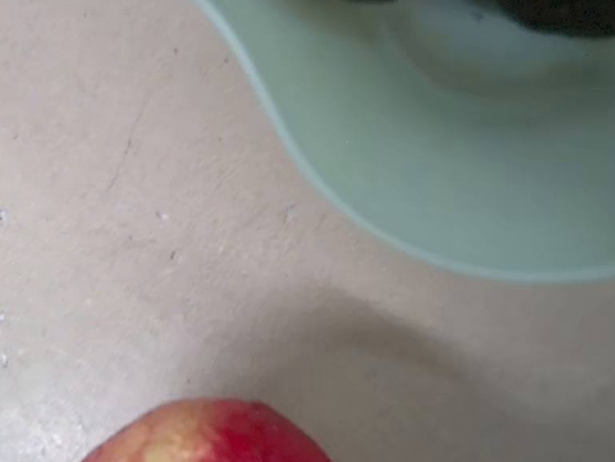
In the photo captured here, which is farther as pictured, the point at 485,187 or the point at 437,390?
the point at 437,390

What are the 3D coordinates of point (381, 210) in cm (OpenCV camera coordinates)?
(0.9, -0.2, 7.0)

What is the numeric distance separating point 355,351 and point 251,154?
0.050 meters

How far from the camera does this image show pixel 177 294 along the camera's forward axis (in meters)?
0.130

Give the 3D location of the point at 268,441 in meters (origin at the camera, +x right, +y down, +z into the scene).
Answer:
(-0.006, 0.030, 0.082)

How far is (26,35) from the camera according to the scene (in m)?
0.142

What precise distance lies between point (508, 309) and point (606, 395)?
0.96 inches

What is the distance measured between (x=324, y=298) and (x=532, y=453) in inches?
2.06

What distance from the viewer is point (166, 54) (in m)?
0.139

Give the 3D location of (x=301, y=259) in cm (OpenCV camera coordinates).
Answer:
(-0.3, 0.6, 13.0)

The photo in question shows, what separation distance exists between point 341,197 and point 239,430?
0.038 m

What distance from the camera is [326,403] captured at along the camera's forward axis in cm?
12.5

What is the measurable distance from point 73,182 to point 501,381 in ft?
0.366

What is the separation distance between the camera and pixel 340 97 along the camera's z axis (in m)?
0.077

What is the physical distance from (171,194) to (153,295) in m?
0.024

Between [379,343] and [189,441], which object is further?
[379,343]

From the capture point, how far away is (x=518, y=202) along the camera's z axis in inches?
2.80

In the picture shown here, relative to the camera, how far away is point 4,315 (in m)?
0.131

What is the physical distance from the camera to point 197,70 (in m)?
0.137

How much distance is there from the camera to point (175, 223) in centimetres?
13.2

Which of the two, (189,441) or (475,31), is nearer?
(189,441)
